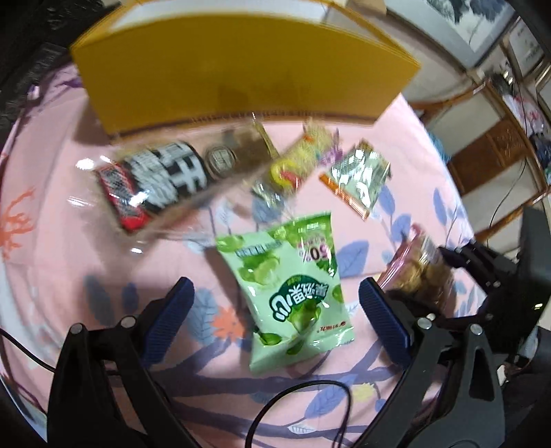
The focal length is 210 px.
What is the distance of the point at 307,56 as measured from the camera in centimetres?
13.3

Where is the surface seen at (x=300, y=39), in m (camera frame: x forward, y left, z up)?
(0.116, -0.019, 0.136)

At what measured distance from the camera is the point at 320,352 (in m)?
0.139

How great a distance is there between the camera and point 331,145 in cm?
20.6

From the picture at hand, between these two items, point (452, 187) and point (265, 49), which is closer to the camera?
point (265, 49)

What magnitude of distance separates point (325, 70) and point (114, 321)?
0.899ft

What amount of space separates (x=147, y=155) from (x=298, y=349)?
0.158 metres

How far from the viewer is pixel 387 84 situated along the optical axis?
0.174 meters

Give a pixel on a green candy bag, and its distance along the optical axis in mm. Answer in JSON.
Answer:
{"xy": [293, 286], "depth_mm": 133}

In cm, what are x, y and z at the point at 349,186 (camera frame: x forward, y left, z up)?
(19.6, -7.3, 3.2)

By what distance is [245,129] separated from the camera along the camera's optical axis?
0.524 feet

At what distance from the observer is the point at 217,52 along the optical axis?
0.375ft

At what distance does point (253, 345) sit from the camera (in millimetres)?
120

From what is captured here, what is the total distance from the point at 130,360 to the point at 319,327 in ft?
0.423

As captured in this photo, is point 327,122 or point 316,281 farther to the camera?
point 327,122

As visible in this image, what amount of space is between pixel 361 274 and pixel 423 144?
10.46 inches

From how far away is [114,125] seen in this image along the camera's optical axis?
14.0 centimetres
